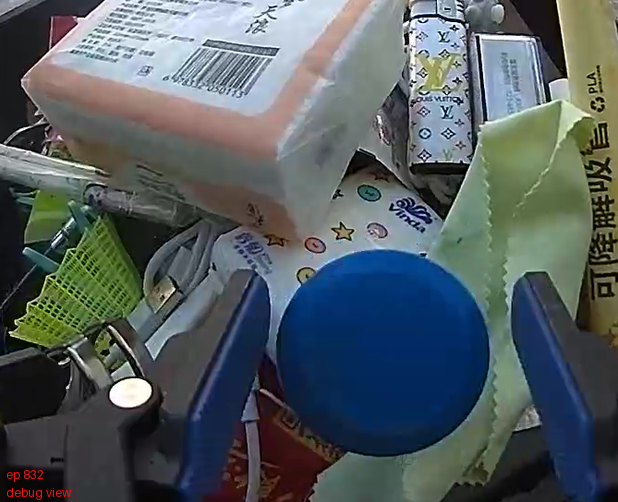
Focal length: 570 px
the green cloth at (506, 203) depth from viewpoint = 0.150 metres
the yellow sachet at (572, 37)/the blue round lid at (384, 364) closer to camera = the blue round lid
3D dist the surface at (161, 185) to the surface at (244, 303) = 0.085 metres
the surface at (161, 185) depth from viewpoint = 0.183 metres
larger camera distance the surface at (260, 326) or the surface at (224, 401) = the surface at (260, 326)
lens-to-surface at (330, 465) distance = 0.175 metres
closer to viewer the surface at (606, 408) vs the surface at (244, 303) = the surface at (606, 408)
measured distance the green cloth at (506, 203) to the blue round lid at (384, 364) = 0.067 metres
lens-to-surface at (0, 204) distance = 0.255 metres
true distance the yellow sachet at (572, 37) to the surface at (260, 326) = 0.130 metres
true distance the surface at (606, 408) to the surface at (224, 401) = 0.061 metres
